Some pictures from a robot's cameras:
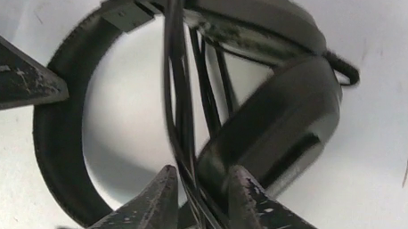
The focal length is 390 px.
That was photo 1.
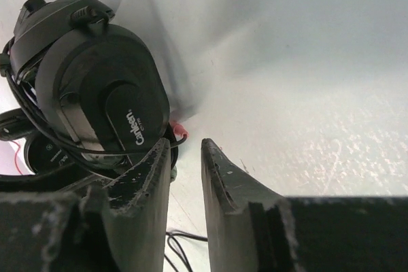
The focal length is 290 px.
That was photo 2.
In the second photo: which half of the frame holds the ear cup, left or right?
left
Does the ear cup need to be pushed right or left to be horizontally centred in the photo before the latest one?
left
